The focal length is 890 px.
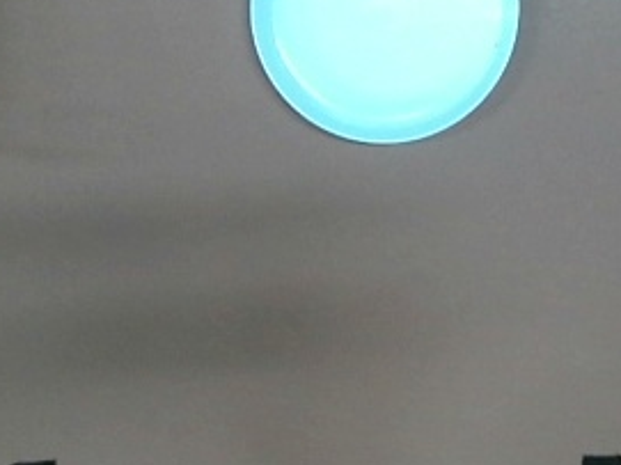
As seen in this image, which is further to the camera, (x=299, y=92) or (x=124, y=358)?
(x=124, y=358)

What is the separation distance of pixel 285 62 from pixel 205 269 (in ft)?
0.539

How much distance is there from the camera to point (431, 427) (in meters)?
0.679

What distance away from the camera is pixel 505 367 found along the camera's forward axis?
0.663m

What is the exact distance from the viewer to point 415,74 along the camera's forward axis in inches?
24.36

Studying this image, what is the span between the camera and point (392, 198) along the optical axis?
25.32 inches

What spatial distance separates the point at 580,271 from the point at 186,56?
32.6cm

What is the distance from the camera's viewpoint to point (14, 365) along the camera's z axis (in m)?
0.700

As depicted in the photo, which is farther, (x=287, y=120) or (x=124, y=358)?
(x=124, y=358)

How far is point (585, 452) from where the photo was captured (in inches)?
26.46

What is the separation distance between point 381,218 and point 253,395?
167 millimetres

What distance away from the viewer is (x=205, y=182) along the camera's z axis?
2.146 ft

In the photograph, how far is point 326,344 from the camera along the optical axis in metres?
0.672

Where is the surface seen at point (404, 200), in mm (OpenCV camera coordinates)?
(69, -24, 643)

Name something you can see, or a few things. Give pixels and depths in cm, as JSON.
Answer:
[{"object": "plate", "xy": [386, 10], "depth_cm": 61.1}]

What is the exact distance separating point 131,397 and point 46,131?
210 millimetres

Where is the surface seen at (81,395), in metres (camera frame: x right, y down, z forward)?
(-0.172, 0.122, 0.700)
